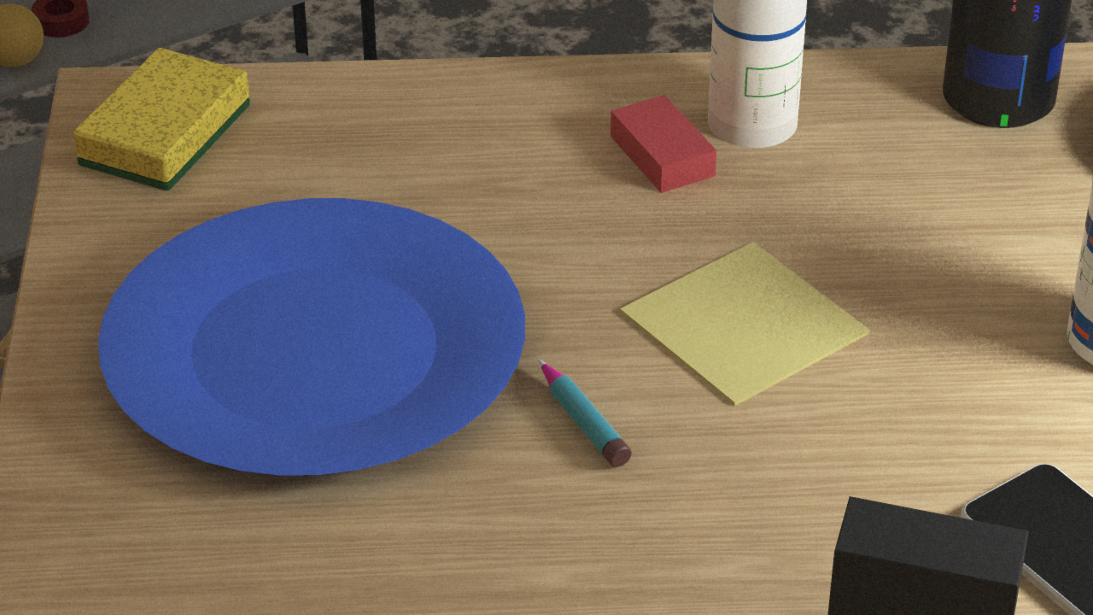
Camera-to-plate @ (312, 336) range? I need it in centimeters.
Answer: 153 centimeters
Q: distance between the tile @ (745, 323) and the marker @ (587, 417)? I need it in centimeters.
Answer: 14 centimeters
How much distance separates the camera from the surface at (731, 104)? I need it in centimeters.
Answer: 167 centimeters
Give me the depth of the marker @ (587, 417). I need it in centimeters.
Answer: 146 centimeters
Is the distance from the camera to the surface at (39, 125) greater than the distance to the sponge @ (162, 119)? Answer yes or no.
Answer: yes
Estimate the distance between the camera and the tile @ (745, 323). I need it in centimeters.
Answer: 155 centimeters
